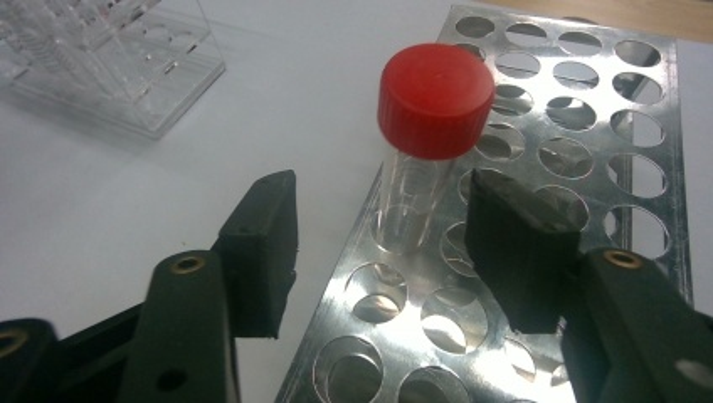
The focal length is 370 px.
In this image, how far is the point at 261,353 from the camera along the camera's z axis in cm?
17.1

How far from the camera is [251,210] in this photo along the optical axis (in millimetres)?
82

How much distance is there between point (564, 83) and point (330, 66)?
0.173 metres

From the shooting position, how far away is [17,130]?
0.258 meters

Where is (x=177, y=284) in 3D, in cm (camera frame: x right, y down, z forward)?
(-3.2, 1.5, 6.6)

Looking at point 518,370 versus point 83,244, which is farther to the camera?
point 83,244

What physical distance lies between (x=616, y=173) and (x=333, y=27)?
24.7cm

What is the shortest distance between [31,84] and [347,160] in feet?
0.853

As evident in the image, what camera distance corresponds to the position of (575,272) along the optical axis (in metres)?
0.070

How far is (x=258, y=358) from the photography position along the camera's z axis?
0.170 m

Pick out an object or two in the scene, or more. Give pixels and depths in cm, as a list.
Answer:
- metal rack (589, 143): 13.3 cm

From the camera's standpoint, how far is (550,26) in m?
0.172

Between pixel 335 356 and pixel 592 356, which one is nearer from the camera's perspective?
pixel 592 356

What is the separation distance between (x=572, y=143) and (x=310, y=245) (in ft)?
0.431

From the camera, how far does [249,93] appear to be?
26.6cm

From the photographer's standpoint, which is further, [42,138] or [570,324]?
[42,138]

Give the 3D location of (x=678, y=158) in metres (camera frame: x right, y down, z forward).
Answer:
(0.113, -0.015, 0.127)

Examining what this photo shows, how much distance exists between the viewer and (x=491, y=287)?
0.094 meters
